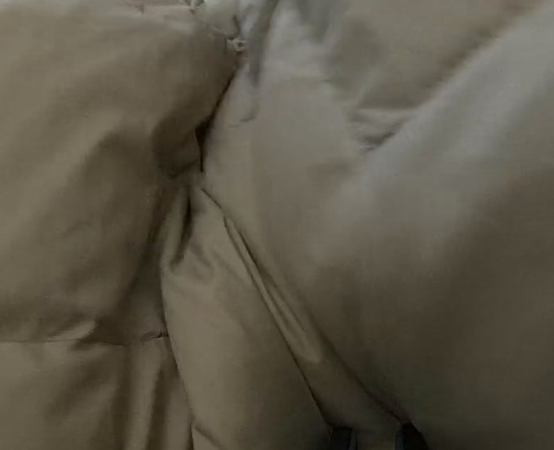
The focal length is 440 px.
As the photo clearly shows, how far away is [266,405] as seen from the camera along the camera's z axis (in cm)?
9.3

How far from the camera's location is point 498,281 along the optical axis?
0.225ft

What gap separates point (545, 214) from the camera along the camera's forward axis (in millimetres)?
62

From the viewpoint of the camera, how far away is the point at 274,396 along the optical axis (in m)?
0.094

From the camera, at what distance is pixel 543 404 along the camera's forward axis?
6.1 centimetres
